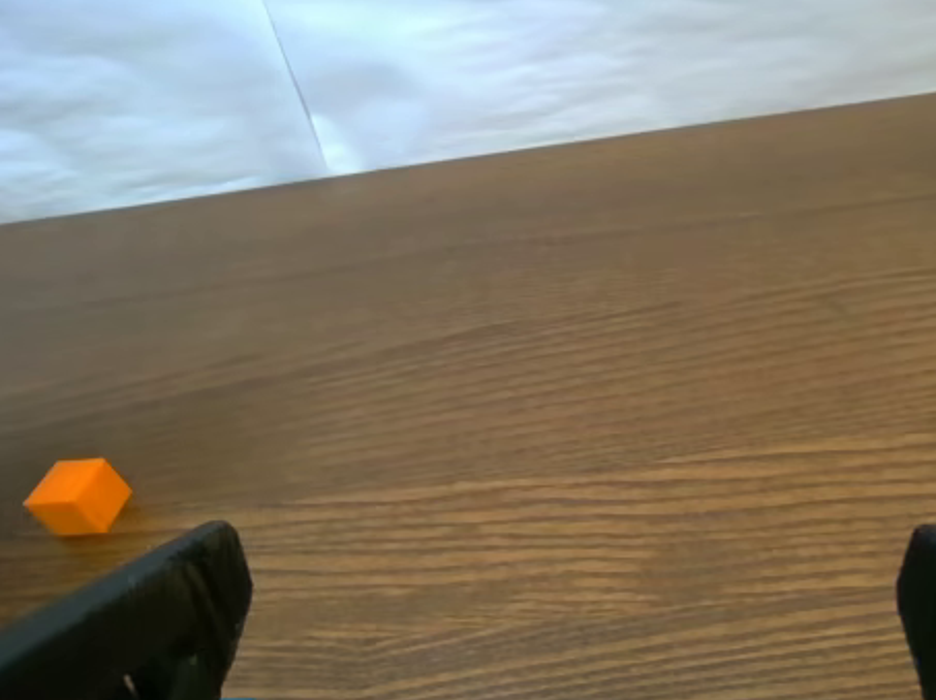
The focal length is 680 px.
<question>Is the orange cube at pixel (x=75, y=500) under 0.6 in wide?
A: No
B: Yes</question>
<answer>A</answer>
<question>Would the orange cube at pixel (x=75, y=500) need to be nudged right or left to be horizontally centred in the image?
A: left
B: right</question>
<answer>B</answer>
